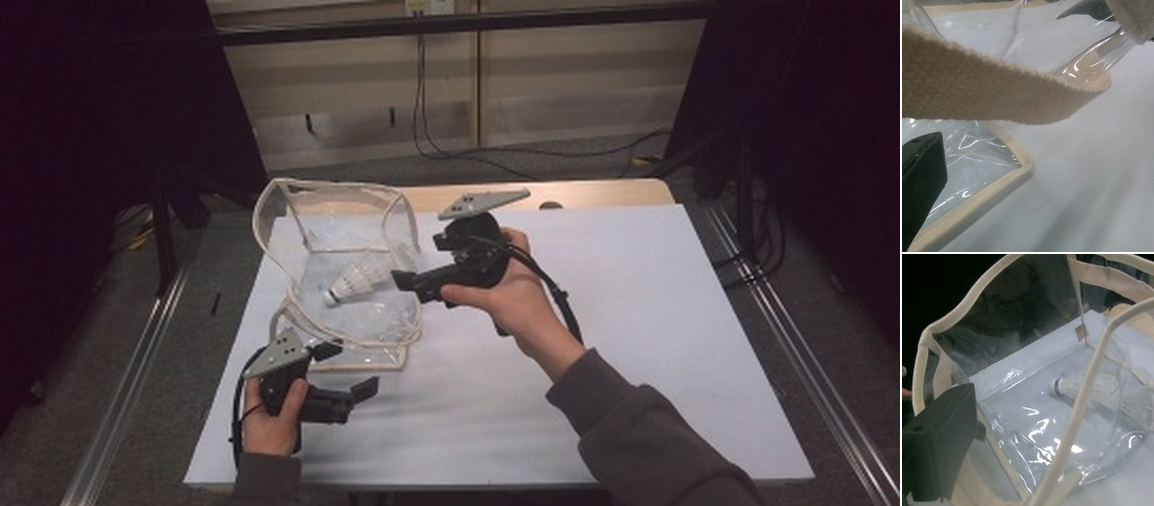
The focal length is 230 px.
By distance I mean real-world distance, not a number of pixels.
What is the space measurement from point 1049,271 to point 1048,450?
0.247 meters

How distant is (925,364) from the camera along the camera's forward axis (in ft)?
0.662

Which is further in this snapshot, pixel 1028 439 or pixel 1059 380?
pixel 1059 380

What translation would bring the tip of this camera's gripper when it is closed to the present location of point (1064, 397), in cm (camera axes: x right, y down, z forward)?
(4.0, 1.9, 24.5)

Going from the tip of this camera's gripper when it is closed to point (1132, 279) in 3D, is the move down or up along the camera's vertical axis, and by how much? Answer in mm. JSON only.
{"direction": "up", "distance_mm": 115}

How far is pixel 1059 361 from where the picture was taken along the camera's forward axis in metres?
0.419

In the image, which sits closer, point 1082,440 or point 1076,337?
point 1082,440

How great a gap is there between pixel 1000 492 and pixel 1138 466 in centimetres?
17.0

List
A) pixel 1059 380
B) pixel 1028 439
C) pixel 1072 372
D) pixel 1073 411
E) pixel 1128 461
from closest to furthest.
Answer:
1. pixel 1073 411
2. pixel 1128 461
3. pixel 1028 439
4. pixel 1059 380
5. pixel 1072 372

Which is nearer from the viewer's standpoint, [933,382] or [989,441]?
[933,382]

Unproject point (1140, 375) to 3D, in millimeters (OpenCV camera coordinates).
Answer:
(178, -7, 346)

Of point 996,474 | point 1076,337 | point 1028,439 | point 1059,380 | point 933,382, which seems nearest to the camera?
point 933,382

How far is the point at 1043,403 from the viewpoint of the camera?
0.359 m

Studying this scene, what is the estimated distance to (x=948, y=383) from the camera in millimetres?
245

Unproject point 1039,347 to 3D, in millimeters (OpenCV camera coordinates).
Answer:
(22, -65, 445)

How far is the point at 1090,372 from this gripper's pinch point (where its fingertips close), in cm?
4.8

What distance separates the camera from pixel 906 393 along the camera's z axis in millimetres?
258

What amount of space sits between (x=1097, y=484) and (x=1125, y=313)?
19.6 centimetres

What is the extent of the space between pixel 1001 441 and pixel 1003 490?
6.6 cm

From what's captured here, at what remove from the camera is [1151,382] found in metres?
0.330

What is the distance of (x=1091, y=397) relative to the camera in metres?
0.338

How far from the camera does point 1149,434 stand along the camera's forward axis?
283mm

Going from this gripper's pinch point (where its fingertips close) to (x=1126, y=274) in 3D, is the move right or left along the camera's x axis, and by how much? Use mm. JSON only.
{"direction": "right", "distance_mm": 88}

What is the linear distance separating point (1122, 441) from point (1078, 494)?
0.087m

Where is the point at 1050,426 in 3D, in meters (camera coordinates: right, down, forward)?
(0.033, 0.067, 0.325)

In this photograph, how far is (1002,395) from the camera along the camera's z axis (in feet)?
1.282

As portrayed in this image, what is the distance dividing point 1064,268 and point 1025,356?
17.6 centimetres
